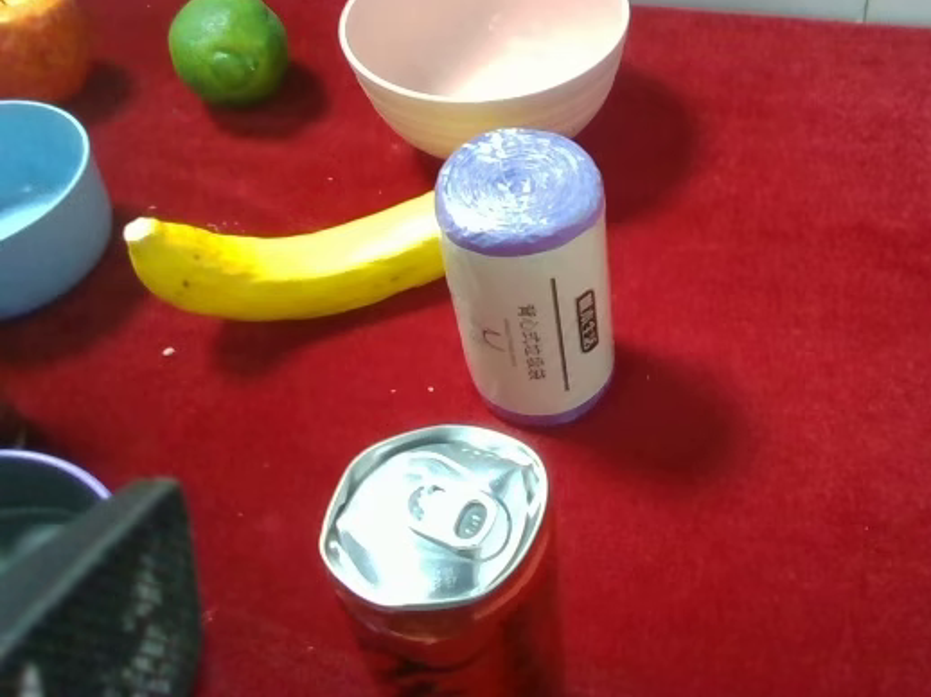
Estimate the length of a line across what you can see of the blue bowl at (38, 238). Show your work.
Physical size ≈ 9.6 cm
Opposite edges: (55, 108), (55, 297)
Apparent size = 297 - 108 = 189 px
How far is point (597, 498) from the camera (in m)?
0.45
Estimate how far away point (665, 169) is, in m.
0.58
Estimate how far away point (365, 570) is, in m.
0.26
